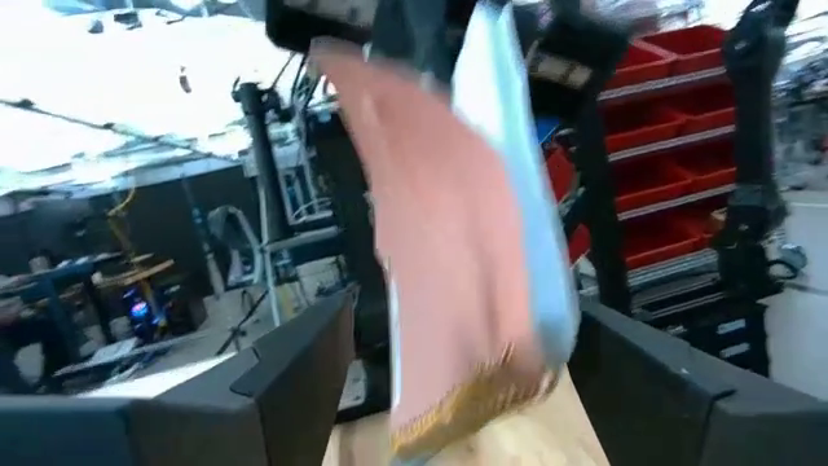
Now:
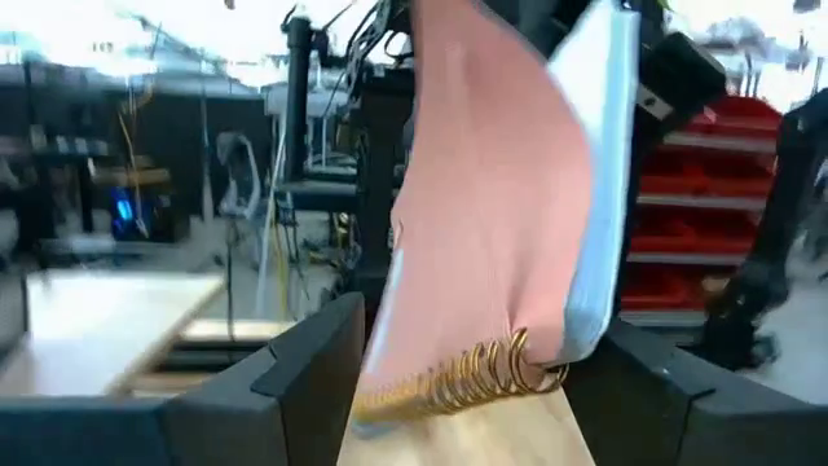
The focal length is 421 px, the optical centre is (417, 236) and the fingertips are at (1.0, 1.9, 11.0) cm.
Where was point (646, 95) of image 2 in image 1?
[560, 68]
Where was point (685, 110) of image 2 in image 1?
[605, 70]
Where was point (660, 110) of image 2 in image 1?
[579, 78]
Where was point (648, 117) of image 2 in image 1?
[568, 91]
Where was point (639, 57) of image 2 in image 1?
[524, 48]
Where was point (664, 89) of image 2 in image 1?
[579, 54]
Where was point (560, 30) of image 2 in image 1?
[458, 35]
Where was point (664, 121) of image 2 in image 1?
[584, 89]
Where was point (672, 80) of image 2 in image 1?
[579, 46]
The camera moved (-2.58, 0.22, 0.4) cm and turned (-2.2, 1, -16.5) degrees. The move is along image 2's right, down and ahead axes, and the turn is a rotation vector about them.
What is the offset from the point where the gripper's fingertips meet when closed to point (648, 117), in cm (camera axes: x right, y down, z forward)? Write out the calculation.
Match in image 1: (568, 91)
Lens distortion: small
With the camera's turn undone = (568, 91) rotated by (2.2, -1, 16.5) degrees = (599, 122)
Shift in x = 599 − 648 = -49 px
Pixels from centre = 599 − 417 = 182 px
Depth = (focal length × move right − pixels from centre × move ahead) ÷ shift = (421 × (-2.58) − 182 × 0.4) ÷ (-49) = (-1086.18 − 72.8) ÷ (-49) = -1158.98 ÷ (-49) = 23.7 cm
Right of the camera ≈ 13.2 cm
Down from the camera ≈ -6.8 cm
From the fingertips = (right, down, depth) − fingertips = (13.2, -6.8, 23.7) − (1.0, 1.9, 11.0) = (12.2, -8.7, 12.7) cm
Would the fingertips close on that exact spot? no
